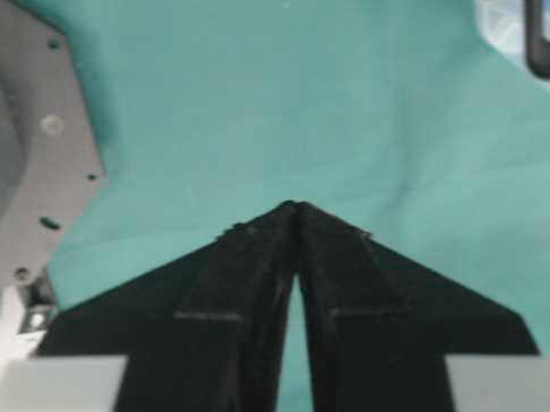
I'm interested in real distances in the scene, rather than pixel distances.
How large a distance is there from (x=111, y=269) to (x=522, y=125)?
1.259 feet

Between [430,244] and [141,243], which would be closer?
[141,243]

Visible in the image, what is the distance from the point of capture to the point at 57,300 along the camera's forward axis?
11.6 cm

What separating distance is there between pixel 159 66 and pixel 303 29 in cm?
8.5

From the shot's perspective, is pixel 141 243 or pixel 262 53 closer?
pixel 141 243

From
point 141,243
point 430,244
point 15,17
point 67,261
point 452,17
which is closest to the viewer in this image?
point 67,261

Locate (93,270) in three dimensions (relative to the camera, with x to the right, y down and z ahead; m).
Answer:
(-0.033, 0.012, 0.131)

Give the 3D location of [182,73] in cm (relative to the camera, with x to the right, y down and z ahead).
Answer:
(-5.3, -7.6, 41.4)

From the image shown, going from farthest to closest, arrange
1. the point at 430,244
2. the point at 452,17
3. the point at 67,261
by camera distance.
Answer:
the point at 430,244
the point at 452,17
the point at 67,261

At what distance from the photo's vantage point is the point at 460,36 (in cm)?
42.9

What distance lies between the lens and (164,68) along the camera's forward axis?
41.1 centimetres

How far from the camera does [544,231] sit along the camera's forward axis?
509mm

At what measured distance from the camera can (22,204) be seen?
0.43m

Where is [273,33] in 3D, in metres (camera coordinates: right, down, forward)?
(-0.001, -0.099, 0.410)

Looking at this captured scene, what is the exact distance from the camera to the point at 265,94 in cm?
42.7

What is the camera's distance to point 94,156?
0.41 meters

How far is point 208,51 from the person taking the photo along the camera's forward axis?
0.41m

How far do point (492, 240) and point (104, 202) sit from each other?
350 mm

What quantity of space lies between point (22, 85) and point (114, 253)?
287 millimetres

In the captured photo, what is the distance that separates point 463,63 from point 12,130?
269 mm

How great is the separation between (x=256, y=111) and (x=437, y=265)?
17.6 cm

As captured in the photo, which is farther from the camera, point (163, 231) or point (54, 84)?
point (163, 231)

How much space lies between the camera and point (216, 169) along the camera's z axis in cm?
44.7
